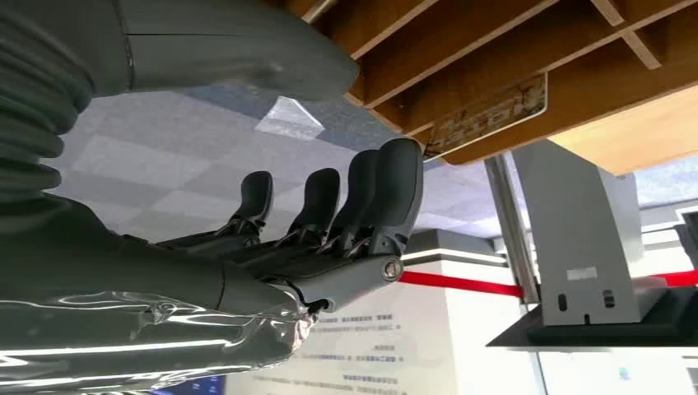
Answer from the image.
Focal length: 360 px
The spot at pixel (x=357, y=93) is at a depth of 17.9 cm.
